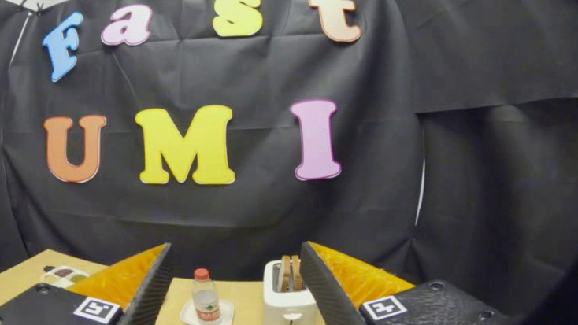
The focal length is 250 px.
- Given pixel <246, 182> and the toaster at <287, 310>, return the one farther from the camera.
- pixel <246, 182>
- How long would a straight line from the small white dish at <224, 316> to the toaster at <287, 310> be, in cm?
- 22.0 cm
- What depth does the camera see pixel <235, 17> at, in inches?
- 29.1 in
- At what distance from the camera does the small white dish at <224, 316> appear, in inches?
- 20.4 in
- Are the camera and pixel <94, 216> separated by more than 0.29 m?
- yes
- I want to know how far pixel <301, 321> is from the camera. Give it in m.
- 0.425 m
